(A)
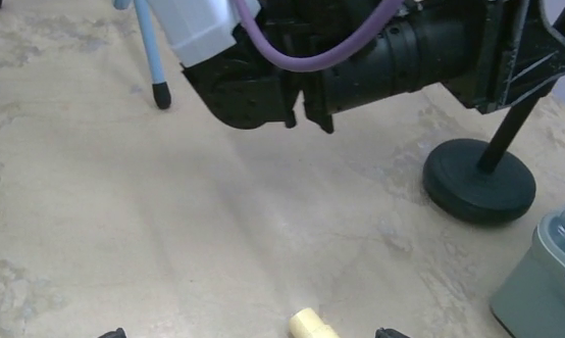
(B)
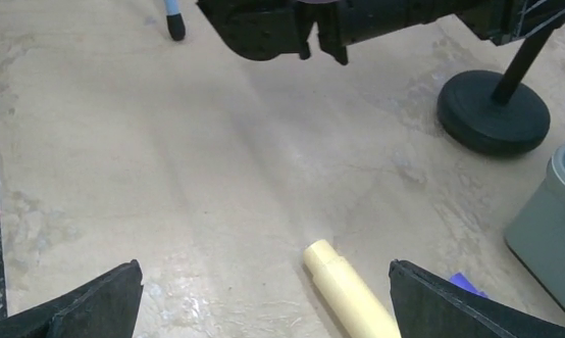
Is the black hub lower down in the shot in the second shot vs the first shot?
No.
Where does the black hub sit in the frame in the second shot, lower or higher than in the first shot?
Higher.
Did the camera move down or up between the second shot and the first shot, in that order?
Up.
